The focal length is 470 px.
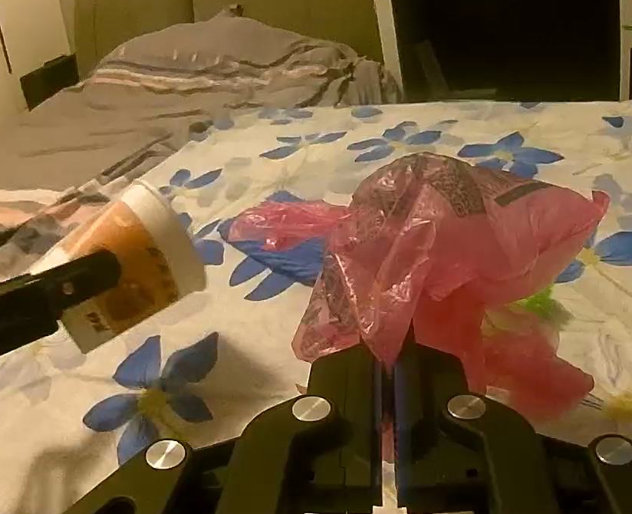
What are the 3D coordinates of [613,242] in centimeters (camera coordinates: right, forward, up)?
(20.4, 28.2, 0.5)

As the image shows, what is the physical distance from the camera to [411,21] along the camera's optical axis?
131.5cm

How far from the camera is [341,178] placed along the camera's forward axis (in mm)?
452

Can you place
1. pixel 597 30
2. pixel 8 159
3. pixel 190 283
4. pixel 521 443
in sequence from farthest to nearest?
pixel 8 159 > pixel 597 30 > pixel 190 283 > pixel 521 443

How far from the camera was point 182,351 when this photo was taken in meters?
0.296

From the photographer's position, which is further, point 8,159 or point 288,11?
point 288,11

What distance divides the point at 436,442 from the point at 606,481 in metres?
0.031

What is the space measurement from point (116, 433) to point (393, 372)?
213mm

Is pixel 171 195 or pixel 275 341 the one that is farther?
pixel 171 195

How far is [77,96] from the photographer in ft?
5.459

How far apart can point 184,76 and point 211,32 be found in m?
0.222

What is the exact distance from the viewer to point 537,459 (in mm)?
66

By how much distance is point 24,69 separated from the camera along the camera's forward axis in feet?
7.353

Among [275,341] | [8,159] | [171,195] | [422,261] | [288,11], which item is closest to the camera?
[422,261]

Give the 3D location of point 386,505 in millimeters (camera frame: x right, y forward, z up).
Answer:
(27, 185, -109)

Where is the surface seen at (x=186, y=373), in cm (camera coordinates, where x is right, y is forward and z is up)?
(-8.0, 27.7, -7.2)

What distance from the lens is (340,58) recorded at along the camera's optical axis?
4.704ft

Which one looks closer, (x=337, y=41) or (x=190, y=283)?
(x=190, y=283)

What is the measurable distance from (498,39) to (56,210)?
1.327 m

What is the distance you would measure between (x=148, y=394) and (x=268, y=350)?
0.263ft

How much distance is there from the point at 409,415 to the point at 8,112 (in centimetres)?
287.9

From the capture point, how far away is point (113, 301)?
0.215m

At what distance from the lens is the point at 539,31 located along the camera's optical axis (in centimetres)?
118.9
